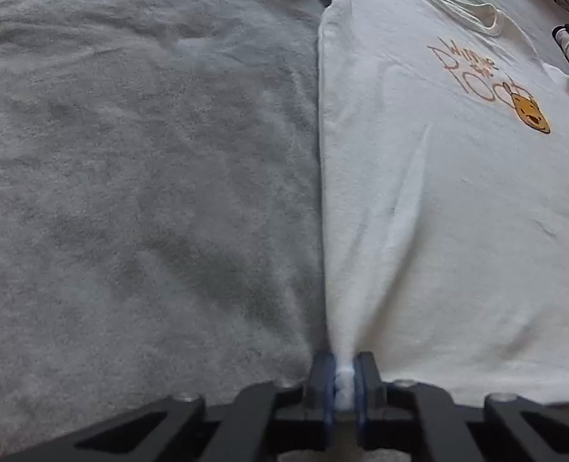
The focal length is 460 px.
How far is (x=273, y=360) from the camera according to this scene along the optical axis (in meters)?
0.152

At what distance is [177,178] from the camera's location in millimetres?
178

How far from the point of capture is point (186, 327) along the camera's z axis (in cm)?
14.6

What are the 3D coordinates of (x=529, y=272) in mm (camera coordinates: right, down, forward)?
(141, 23, 236)

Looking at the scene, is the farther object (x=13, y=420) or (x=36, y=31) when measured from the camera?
(x=36, y=31)

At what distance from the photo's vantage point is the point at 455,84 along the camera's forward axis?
13.06 inches

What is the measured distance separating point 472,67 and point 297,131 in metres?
0.241

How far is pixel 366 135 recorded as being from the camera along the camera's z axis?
0.241 m

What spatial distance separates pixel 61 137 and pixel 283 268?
10.4cm

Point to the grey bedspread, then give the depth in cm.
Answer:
[103,168], 16.6 cm

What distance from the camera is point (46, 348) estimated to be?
123mm

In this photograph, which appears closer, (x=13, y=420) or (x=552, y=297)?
(x=13, y=420)

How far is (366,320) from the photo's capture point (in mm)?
166

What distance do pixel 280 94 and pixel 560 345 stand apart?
7.98 inches

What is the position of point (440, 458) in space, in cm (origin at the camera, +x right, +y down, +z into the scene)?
(2.5, 3.8, 6.6)

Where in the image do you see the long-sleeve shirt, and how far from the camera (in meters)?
(469, 205), 0.248 meters

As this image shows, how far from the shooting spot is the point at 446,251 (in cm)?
21.6

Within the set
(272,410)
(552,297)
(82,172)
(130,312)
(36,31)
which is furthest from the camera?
(552,297)

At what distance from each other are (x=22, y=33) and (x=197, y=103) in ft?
0.339
